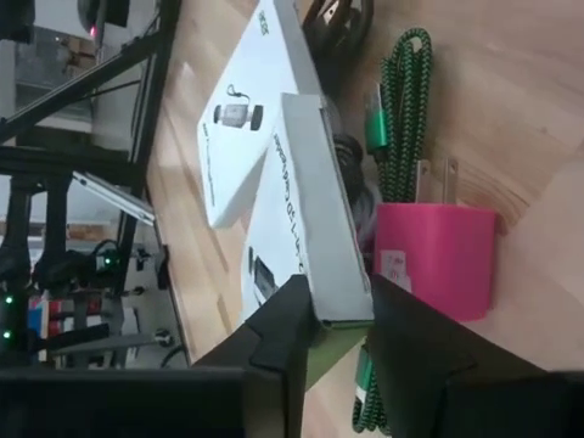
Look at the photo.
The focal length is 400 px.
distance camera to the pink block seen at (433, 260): 12.5 cm.
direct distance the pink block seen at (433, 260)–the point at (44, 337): 77.1 cm.
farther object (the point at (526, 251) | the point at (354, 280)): The point at (526, 251).
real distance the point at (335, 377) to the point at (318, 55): 17.1 cm.
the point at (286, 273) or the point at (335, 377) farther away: The point at (335, 377).
